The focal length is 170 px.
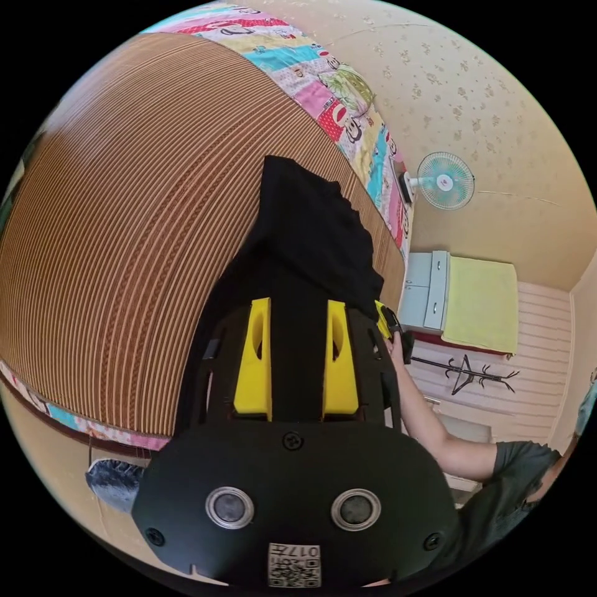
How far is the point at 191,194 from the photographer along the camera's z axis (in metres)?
0.186

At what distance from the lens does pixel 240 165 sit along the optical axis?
226mm

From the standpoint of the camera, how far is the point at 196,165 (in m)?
0.180

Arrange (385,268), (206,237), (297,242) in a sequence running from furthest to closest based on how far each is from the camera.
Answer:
(385,268) → (297,242) → (206,237)

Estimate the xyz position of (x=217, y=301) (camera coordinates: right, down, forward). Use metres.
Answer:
(-0.121, -0.003, 0.231)

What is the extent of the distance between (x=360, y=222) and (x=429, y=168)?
29.90 inches

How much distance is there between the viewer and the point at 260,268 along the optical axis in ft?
0.894

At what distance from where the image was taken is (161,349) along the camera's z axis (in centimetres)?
18.2

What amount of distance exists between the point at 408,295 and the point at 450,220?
2.715ft

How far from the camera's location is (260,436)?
46 millimetres

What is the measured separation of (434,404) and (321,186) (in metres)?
2.086

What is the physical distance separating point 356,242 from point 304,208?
18.7cm

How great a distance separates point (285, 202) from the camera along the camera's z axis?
281 mm

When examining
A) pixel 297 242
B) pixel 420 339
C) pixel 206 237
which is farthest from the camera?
pixel 420 339

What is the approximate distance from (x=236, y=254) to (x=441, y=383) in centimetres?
206.6

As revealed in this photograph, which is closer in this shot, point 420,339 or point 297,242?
point 297,242

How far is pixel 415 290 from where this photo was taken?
60.07 inches

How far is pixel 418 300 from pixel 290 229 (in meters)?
1.641

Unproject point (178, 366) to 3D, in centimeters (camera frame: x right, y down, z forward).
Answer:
(-17.4, 8.9, 19.9)

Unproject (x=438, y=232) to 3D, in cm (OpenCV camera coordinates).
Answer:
(127.0, -65.9, 126.3)

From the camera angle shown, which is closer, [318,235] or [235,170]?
[235,170]

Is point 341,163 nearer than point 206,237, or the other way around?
point 206,237

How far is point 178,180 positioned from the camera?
0.169 m
